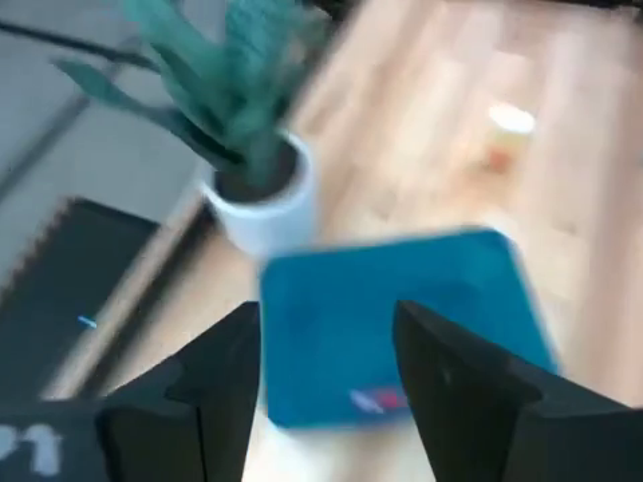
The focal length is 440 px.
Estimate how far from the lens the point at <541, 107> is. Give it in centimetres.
Approximately 47.9 centimetres
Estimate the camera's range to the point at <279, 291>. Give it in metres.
Approximately 0.366 metres
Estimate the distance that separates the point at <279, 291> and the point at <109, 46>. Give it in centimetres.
Approximately 198.4 centimetres
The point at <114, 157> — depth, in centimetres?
Approximately 154.2 centimetres
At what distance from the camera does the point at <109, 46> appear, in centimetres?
Approximately 187.3 centimetres
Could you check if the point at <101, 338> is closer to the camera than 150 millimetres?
No
